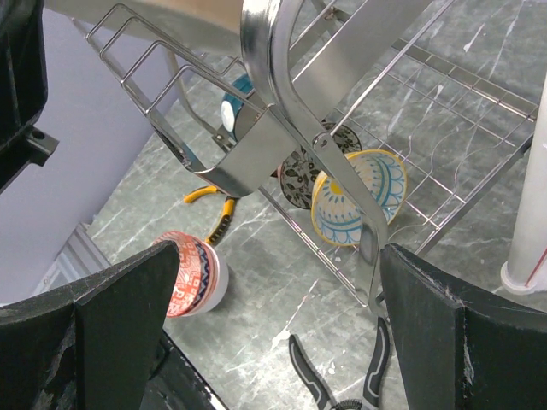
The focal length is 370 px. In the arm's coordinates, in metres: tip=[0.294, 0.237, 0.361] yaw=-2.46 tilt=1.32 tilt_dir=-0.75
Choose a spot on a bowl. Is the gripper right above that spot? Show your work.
Bowl: pixel (378, 166)
Where the gripper would land: (425, 327)
Gap right in the picture ≈ -0.016 m
Gap up in the picture ≈ 0.171 m
Picture right, in the arm's axes = (cos(yaw), sin(yaw)) = (cos(-2.46), sin(-2.46)) = (-0.777, -0.630)
Picture up, in the arm's axes = (-sin(yaw), cos(yaw)) = (0.630, -0.777)
Move = gap right * picture right + gap up * picture up = -0.016 * (-0.777, -0.630) + 0.171 * (0.630, -0.777) = (0.120, -0.123) m
Goal = tip + move = (0.294, 0.237) + (0.120, -0.123) = (0.414, 0.114) m
Length of the move = sqrt(0.120^2 + (-0.123)^2) = 0.172 m
Lined up (within 0.02 m)? 0.172 >= 0.02, so no
